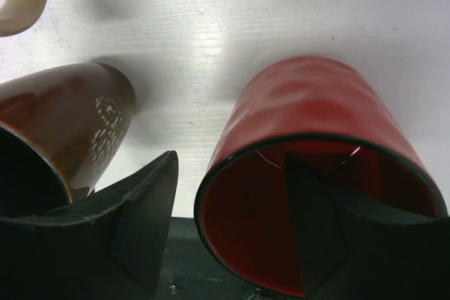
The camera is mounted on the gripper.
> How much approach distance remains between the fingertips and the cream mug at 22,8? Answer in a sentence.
Looking down the gripper's axis, the fingertips are behind the cream mug at 22,8 by 3.2 centimetres.
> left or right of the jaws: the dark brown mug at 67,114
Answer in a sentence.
The dark brown mug at 67,114 lies to the gripper's left.
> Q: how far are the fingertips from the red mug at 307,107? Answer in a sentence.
The gap from the gripper tips to the red mug at 307,107 is around 6.2 centimetres.
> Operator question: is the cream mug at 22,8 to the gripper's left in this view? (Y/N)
Y
